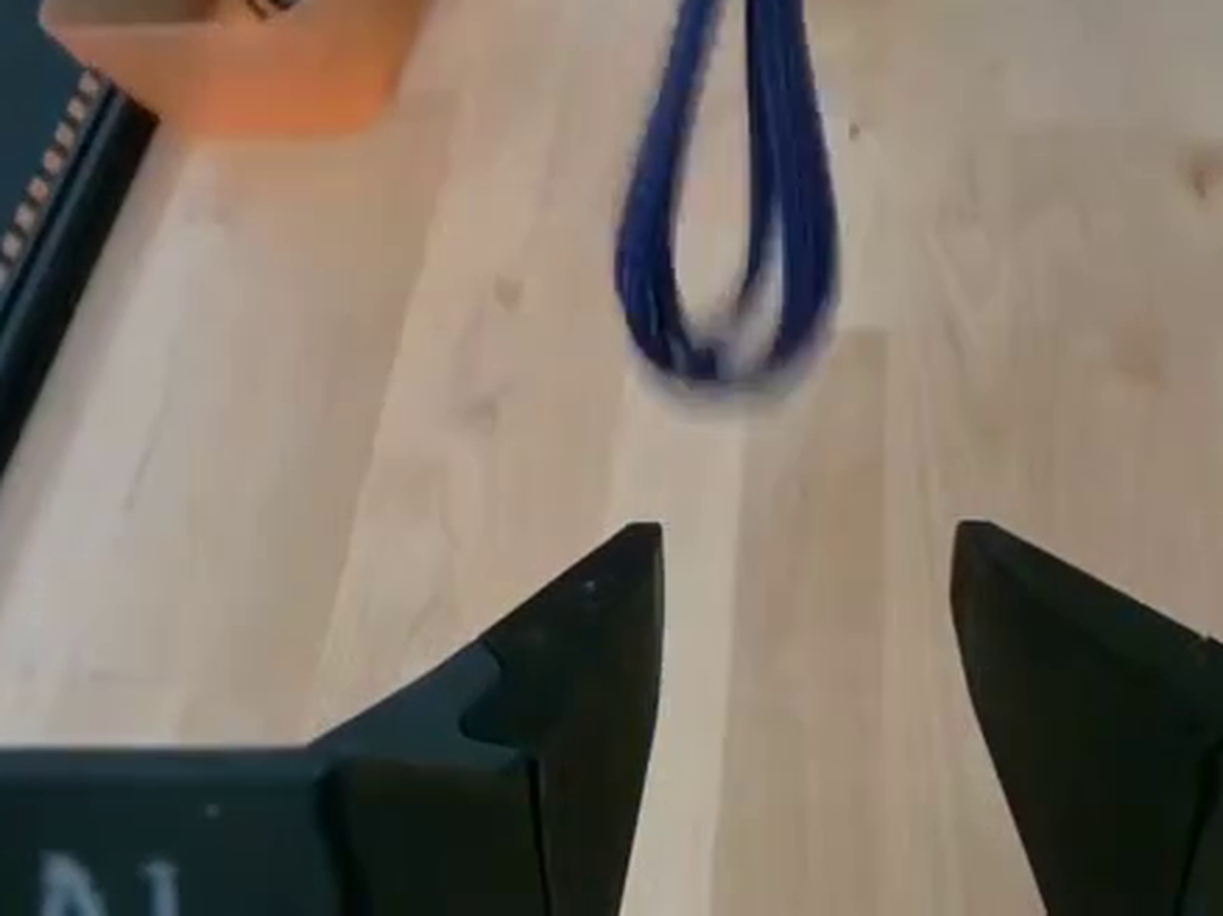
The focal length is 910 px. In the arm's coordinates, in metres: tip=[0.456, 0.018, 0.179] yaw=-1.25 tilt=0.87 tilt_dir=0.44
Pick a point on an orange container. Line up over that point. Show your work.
Orange container: at (233, 74)
Spot straight below the gripper: (844, 784)
Error right in the picture ≈ -0.235 m
Error up in the picture ≈ 0.275 m
Picture right, in the arm's axes = (cos(yaw), sin(yaw)) = (cos(-1.25), sin(-1.25)) = (0.315, -0.949)
Picture up, in the arm's axes = (-sin(yaw), cos(yaw)) = (0.949, 0.315)
Move = error right × picture right + error up × picture up = -0.235 × (0.315, -0.949) + 0.275 × (0.949, 0.315) = (0.187, 0.310) m
New position = tip + move = (0.456, 0.018) + (0.187, 0.310) = (0.643, 0.328) m
Length of the move = √(0.187² + 0.310²) = 0.362 m
Lined up before moving (within 0.02 m)? 0.362 ≥ 0.02, so no
